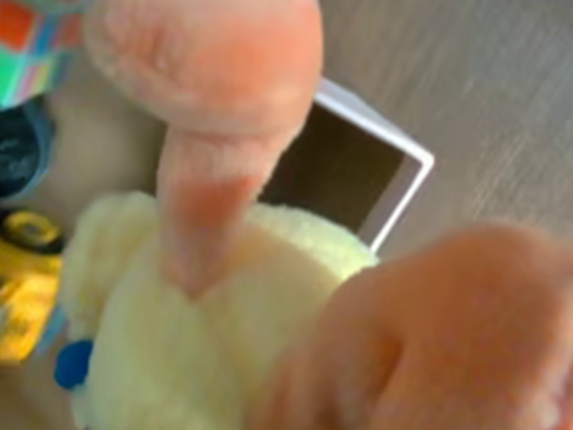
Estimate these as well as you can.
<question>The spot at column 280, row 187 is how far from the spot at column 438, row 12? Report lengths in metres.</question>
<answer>0.105 m.</answer>
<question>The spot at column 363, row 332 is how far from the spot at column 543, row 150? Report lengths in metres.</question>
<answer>0.242 m.</answer>
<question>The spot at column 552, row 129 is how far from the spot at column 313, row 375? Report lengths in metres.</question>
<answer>0.244 m.</answer>
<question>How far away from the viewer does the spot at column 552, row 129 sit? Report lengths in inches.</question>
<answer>10.5 in.</answer>
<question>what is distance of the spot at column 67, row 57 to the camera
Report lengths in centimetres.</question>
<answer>20.8 cm.</answer>
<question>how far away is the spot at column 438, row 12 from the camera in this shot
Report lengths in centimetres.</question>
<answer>23.9 cm.</answer>
